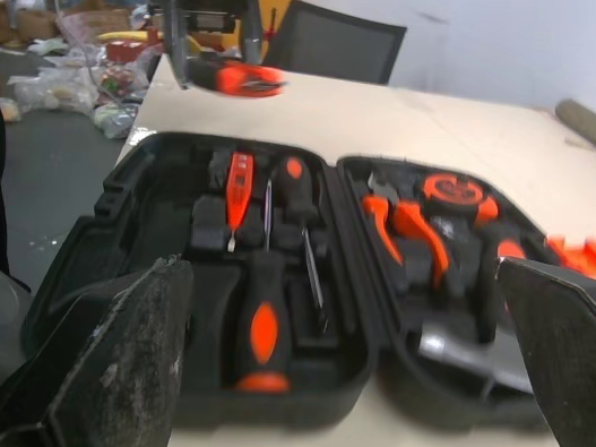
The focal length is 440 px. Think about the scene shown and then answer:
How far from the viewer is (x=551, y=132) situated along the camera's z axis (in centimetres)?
68.4

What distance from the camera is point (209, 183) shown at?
1.011ft

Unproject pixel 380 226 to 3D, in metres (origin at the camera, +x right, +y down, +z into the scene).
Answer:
(0.052, 0.002, 0.278)

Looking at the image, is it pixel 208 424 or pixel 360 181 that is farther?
pixel 360 181

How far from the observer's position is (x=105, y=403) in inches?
2.33

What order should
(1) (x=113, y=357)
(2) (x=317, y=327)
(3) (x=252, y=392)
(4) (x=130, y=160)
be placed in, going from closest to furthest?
(1) (x=113, y=357)
(3) (x=252, y=392)
(2) (x=317, y=327)
(4) (x=130, y=160)

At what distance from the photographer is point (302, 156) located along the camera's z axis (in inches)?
13.75

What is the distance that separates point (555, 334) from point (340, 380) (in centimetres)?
12.9

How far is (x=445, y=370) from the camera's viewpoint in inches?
7.65

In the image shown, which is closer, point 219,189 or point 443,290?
point 443,290

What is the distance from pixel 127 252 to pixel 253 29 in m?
0.194

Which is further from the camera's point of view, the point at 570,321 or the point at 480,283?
the point at 480,283

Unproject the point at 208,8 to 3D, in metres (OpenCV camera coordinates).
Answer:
(-0.065, -0.156, 0.324)

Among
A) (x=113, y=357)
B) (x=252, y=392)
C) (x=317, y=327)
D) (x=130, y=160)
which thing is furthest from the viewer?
(x=130, y=160)

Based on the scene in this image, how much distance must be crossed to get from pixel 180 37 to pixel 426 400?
0.906ft

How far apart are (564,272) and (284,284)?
16.1 centimetres

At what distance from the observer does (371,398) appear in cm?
19.2

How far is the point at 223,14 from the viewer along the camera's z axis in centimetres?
32.9

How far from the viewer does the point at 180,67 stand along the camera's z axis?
1.028 feet

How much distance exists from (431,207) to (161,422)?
277mm

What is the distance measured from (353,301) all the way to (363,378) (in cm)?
4.8

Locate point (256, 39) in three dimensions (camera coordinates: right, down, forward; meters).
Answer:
(-0.031, -0.138, 0.333)

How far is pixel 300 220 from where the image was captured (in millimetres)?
277
